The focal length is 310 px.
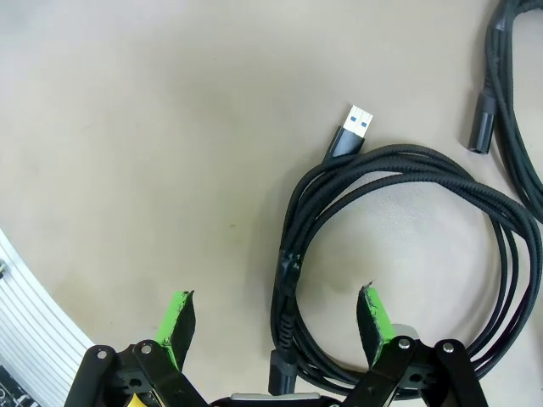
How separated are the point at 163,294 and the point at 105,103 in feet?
0.398

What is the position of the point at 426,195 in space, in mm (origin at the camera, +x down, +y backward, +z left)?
(-8, -152, -84)

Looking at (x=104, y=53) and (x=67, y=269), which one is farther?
(x=67, y=269)

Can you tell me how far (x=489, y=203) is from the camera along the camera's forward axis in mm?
129

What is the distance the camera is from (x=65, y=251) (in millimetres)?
181

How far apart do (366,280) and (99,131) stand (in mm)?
178

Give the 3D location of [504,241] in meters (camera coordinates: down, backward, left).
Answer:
(0.020, -0.152, -0.145)

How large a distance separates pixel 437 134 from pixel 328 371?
15.6cm

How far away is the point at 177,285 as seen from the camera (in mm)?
177

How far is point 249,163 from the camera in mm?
156

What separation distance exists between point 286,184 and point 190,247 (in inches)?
2.56

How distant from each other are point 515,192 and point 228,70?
181mm

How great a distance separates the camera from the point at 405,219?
0.512 feet

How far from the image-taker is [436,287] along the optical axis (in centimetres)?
16.4

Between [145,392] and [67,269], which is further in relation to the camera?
[67,269]

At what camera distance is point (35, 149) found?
0.164 meters

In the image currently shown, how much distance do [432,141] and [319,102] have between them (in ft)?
0.209

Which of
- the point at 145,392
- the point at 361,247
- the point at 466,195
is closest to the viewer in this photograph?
the point at 145,392

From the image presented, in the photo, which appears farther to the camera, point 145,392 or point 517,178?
point 517,178

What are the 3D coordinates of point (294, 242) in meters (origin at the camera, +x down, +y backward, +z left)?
(0.016, -0.151, -0.012)

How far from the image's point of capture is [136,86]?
0.150 meters

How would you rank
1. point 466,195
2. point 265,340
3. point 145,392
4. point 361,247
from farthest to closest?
1. point 265,340
2. point 361,247
3. point 466,195
4. point 145,392

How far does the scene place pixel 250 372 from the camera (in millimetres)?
190
